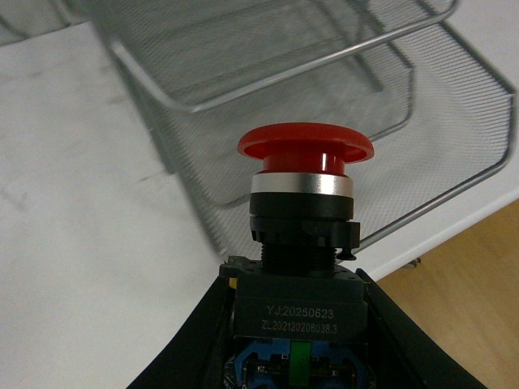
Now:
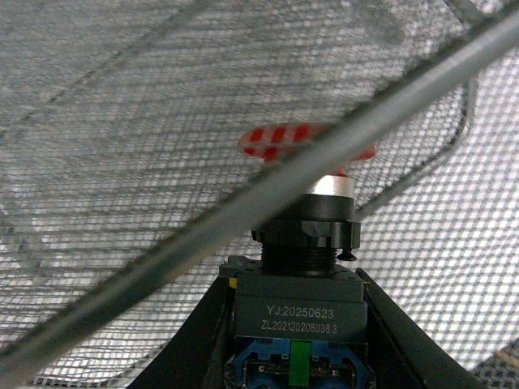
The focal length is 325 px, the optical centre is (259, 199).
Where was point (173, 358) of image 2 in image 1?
on the gripper
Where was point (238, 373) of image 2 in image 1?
on the gripper
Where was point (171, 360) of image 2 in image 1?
on the gripper
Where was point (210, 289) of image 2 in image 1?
on the gripper
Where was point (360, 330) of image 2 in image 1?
on the gripper
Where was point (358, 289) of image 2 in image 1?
on the gripper
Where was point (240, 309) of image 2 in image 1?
on the gripper
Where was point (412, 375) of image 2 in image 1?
on the gripper
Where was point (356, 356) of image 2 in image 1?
on the gripper
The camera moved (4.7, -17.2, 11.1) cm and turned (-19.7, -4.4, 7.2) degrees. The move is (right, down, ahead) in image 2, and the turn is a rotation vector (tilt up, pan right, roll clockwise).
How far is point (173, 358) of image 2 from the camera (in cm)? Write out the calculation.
Same point in image 1: it moves with the camera, so can't triangulate
Estimated depth ≈ 6.4 cm
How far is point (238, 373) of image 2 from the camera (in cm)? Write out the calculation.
Same point in image 1: it moves with the camera, so can't triangulate
Estimated depth ≈ 7.9 cm
